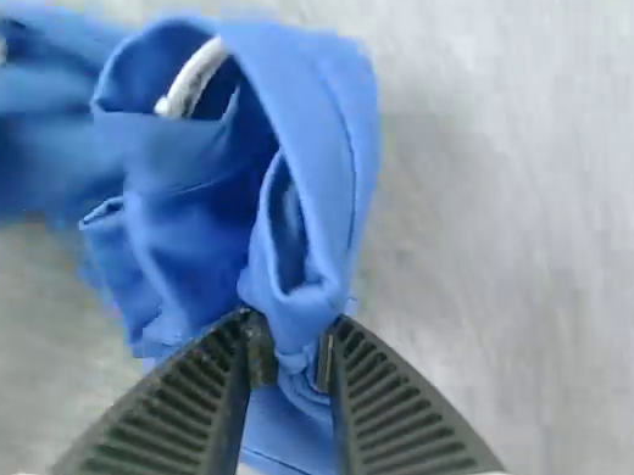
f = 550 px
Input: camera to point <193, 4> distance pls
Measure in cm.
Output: 26.1 cm.
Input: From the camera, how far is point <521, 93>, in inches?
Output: 11.2 in.
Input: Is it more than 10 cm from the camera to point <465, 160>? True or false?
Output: True.
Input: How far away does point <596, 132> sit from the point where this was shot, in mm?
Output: 292 mm.
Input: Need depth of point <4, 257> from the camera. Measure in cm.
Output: 25.4 cm.
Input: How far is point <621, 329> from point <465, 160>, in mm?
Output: 124 mm.
